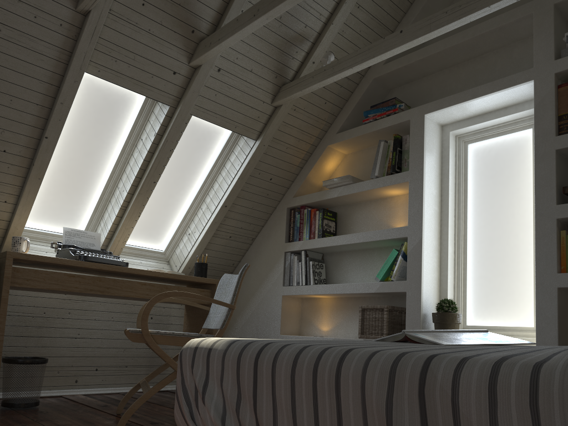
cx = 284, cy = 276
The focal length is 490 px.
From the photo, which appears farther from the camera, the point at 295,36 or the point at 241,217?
the point at 241,217

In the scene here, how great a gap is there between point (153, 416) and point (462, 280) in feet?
6.22

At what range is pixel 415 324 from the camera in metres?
2.73

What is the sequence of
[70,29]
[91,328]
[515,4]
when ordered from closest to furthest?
[70,29], [515,4], [91,328]

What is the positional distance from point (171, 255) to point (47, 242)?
2.93ft

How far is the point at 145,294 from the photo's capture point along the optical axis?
300cm

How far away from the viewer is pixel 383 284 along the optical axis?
292cm

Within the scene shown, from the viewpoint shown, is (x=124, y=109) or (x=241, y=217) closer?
(x=124, y=109)

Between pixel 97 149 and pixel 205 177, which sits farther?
pixel 205 177

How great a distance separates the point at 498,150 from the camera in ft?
9.42

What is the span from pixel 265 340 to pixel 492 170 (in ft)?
7.95

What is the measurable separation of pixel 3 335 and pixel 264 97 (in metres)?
1.97

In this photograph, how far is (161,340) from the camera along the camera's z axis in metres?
2.18

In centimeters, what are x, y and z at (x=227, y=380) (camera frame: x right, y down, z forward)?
(-10, 19, 88)

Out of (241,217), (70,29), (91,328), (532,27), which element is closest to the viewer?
(70,29)

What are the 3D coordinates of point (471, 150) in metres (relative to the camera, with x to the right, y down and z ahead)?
(1.15, -0.78, 3.00)

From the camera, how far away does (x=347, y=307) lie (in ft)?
11.0

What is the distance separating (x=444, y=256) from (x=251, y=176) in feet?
4.59

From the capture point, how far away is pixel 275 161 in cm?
338

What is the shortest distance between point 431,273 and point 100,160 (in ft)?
7.03

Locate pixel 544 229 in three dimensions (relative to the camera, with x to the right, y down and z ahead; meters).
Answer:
(1.23, -0.22, 2.29)

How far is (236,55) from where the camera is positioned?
2.72 m

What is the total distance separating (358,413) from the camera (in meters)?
0.67
